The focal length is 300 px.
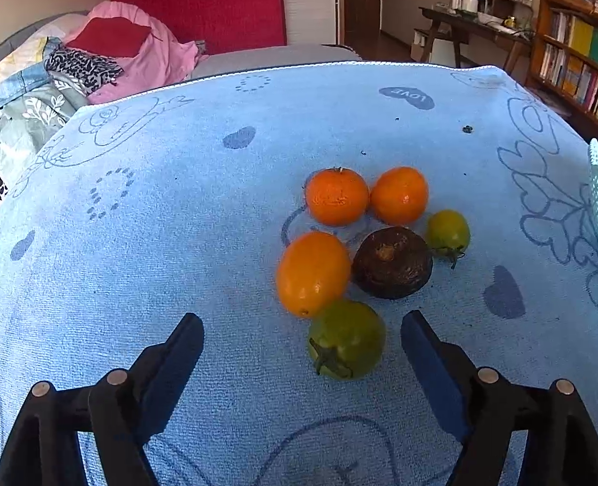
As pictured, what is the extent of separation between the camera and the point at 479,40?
174.6 cm

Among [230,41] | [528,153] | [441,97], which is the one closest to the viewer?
[528,153]

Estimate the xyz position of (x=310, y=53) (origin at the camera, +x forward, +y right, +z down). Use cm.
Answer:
(161.9, 7.2, -119.6)

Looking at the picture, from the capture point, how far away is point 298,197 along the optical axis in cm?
20.6

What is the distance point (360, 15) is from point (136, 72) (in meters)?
4.57

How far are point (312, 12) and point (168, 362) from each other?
3369 mm

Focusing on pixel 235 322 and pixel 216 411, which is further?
pixel 235 322

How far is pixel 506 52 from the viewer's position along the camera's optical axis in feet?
4.78

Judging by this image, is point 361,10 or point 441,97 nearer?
point 441,97

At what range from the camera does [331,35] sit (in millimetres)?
2649

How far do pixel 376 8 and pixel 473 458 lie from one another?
5.71 m

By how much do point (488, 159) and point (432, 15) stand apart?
94.12 inches

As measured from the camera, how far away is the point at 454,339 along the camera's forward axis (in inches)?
5.29

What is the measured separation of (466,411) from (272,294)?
0.12 m

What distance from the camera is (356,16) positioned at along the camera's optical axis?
3886mm

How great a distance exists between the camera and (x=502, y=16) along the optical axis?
1250 millimetres

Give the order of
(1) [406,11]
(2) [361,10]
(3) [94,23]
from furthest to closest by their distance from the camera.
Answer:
1. (2) [361,10]
2. (1) [406,11]
3. (3) [94,23]

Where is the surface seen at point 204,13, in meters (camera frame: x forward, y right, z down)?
(2.076, -0.892, -2.140)

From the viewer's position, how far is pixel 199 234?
0.19m

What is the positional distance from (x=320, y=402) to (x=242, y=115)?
0.906ft

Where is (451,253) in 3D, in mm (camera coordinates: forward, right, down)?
(155, 87, 7)

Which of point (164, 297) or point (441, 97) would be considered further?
point (441, 97)

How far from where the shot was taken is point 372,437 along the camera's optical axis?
108 mm
